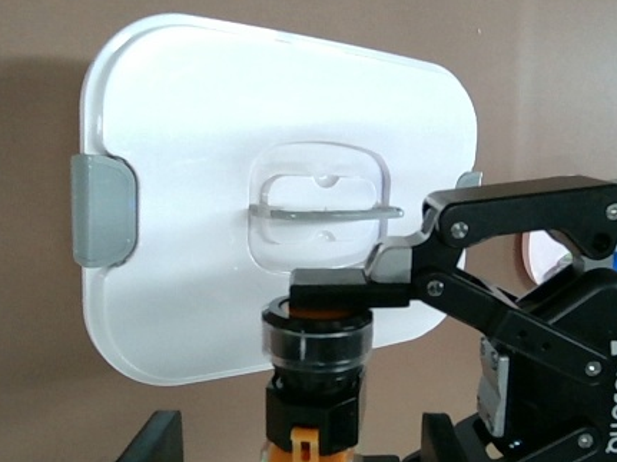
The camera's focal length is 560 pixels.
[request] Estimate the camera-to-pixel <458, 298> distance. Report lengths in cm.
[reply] 17.3 centimetres, roughly.
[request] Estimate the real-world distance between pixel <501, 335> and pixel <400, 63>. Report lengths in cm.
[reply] About 30.2 centimetres, straight-line.
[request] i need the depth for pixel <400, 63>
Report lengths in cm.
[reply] About 43.0 centimetres.
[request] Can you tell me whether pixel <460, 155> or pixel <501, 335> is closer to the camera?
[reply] That's pixel <501, 335>.
